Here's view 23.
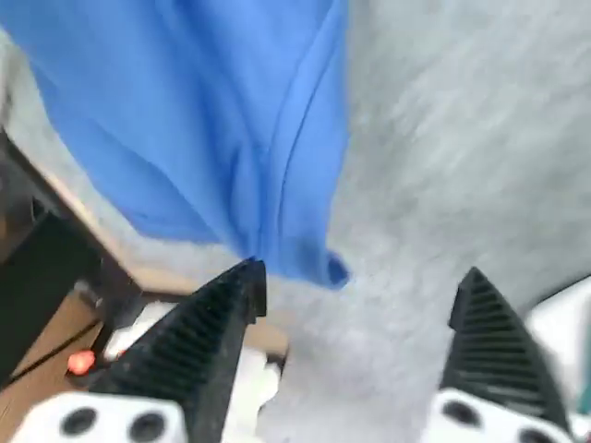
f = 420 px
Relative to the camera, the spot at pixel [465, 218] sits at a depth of 201 mm.
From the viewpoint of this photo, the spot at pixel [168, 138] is 176 mm away.
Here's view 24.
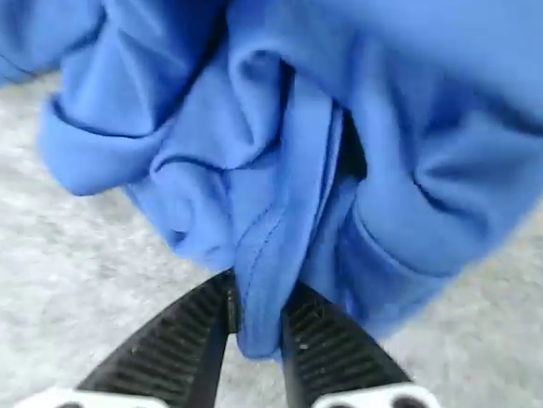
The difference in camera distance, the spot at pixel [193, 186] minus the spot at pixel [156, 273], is -32 mm.
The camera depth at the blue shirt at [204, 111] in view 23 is 174 mm.
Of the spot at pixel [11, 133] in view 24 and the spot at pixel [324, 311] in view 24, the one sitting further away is the spot at pixel [11, 133] in view 24.
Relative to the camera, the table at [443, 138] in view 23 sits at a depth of 179 mm.
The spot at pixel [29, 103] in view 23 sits 186 mm from the camera.
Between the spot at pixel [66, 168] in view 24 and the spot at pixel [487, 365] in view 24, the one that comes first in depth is the spot at pixel [66, 168] in view 24.
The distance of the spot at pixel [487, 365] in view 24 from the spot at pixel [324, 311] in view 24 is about 110 mm.
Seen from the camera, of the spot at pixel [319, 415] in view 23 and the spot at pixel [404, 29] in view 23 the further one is the spot at pixel [319, 415] in view 23.
